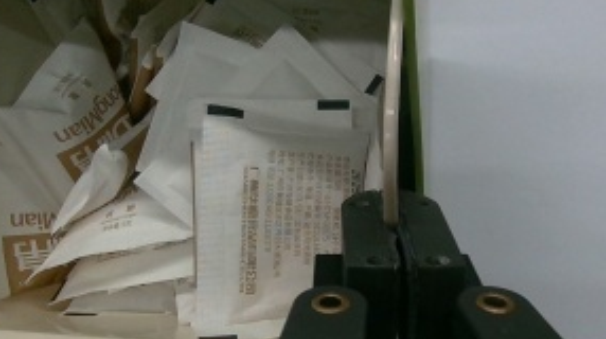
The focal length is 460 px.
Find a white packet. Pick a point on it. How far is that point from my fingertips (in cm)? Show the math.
Where the fingertips would meet: pixel (384, 236), depth ≈ 11.2 cm
White packet: pixel (13, 208), depth ≈ 14.1 cm
Forward = object depth - fingertip depth = 14.1 - 11.2 = 2.9 cm
Right of the fingertips ≈ -11.2 cm
Down from the fingertips ≈ -0.6 cm
Total distance = √(forward² + right² + down²) = √(2.9² + (-11.2)² + (-0.6)²) = 11.6 cm
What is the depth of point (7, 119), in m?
0.136
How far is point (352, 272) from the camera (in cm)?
7.7
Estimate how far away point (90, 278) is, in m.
0.154
